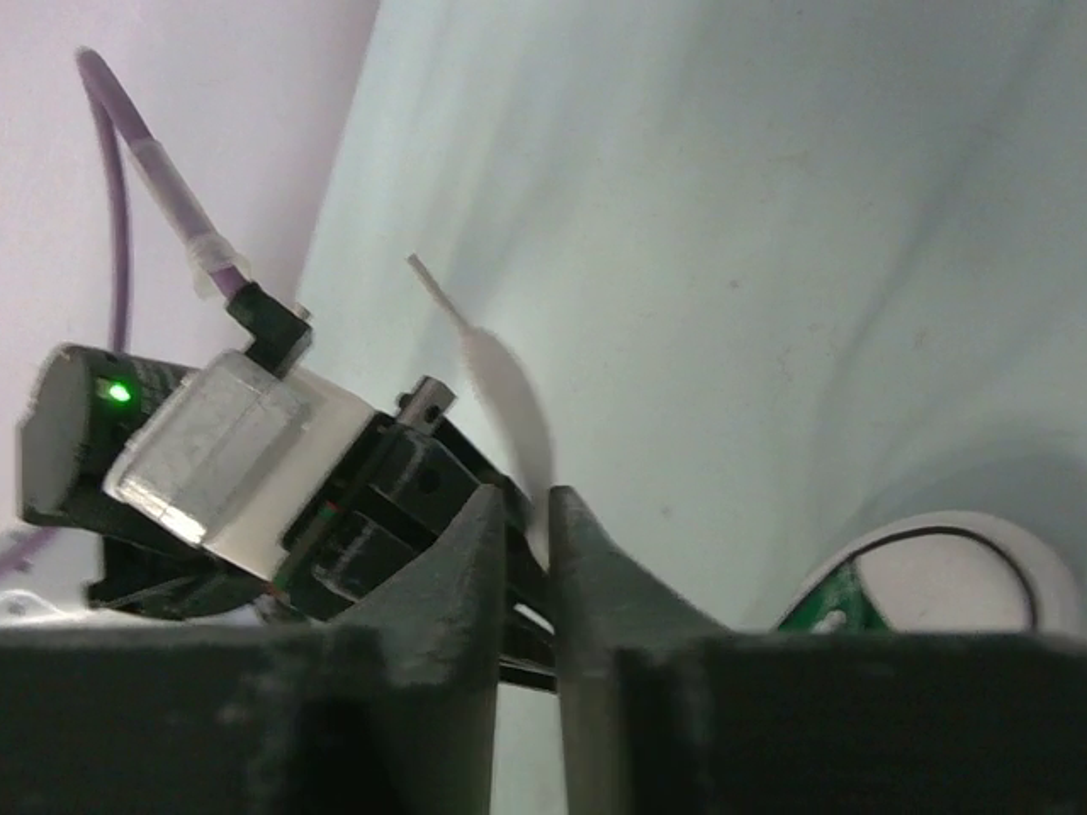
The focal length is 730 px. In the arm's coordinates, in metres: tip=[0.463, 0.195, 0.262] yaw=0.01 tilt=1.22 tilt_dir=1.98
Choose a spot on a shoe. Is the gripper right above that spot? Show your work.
Shoe: pixel (953, 573)
Going straight down, the gripper lands at: (936, 507)
Offset right in the picture ≈ 0.011 m
Offset up in the picture ≈ -0.025 m
Picture right, in the arm's axes = (cos(yaw), sin(yaw)) = (cos(0.01), sin(0.01)) = (1.000, 0.010)
Picture up, in the arm's axes = (-sin(yaw), cos(yaw)) = (-0.010, 1.000)
Move = offset right × picture right + offset up × picture up = 0.011 × (1.000, 0.010) + (-0.025) × (-0.010, 1.000) = (0.011, -0.025) m
Goal = tip + move = (0.463, 0.195) + (0.011, -0.025) = (0.474, 0.170) m
Length of the move = √(0.011² + (-0.025)²) = 0.027 m
Lined up (within 0.02 m)? 0.027 ≥ 0.02, so no
